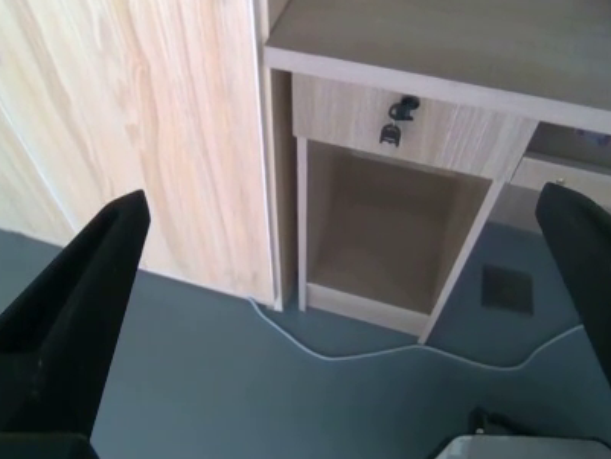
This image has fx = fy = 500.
How far away from the viewer does point (180, 287) sit? Answer: ~1.195 m
How far away from the viewer does point (291, 305) sit? Answer: ~1.178 m
How far away from the viewer does point (317, 84) sit? Answer: ~0.629 m
